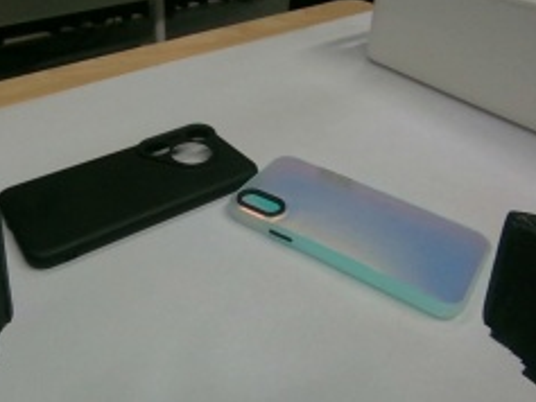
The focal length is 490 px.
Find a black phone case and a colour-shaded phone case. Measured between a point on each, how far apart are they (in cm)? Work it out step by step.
Black phone case: at (107, 197), depth ≈ 31.2 cm
Colour-shaded phone case: at (390, 242), depth ≈ 28.8 cm
Offset across the image ≈ 17.3 cm
Depth offset = 31.2 - 28.8 = 2.4 cm
Distance = √(offset across the image² + depth offset²) = √(17.3² + 2.4²) = 17.5 cm
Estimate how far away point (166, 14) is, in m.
2.42
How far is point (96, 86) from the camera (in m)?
0.45
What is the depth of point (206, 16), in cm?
243.6
